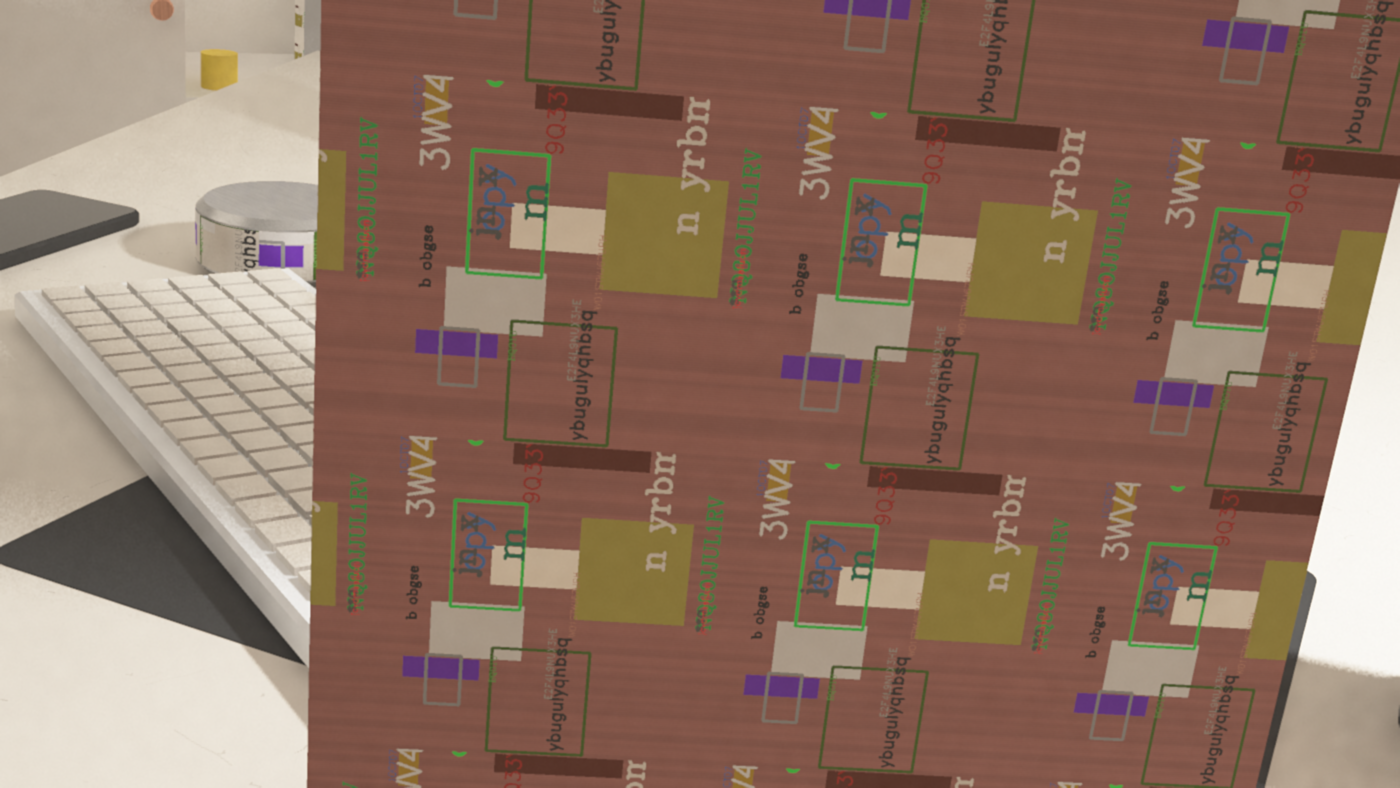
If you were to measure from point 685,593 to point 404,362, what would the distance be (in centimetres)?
7.1

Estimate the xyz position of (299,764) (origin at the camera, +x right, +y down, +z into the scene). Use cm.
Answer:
(-11.1, 10.2, 48.5)

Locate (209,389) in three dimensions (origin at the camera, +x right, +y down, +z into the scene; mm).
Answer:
(-193, -2, 691)

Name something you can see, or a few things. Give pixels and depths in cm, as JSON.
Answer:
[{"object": "can", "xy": [258, 228], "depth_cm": 85.8}]

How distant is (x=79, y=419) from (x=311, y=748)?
1.284 ft

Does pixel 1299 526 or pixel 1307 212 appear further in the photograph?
pixel 1299 526

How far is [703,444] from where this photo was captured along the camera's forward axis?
330 millimetres

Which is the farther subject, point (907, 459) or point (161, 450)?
point (161, 450)

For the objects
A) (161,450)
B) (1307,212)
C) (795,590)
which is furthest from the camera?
(161,450)

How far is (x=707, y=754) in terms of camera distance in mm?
353

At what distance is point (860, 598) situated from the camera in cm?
34.3

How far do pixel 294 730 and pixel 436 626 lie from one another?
181 mm

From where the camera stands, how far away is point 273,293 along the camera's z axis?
0.812 m

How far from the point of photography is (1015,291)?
1.057 ft

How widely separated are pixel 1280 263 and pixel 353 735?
19.9 cm

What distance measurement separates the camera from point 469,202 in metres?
0.311

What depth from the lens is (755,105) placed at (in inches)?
12.10

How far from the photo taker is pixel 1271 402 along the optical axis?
1.092 ft
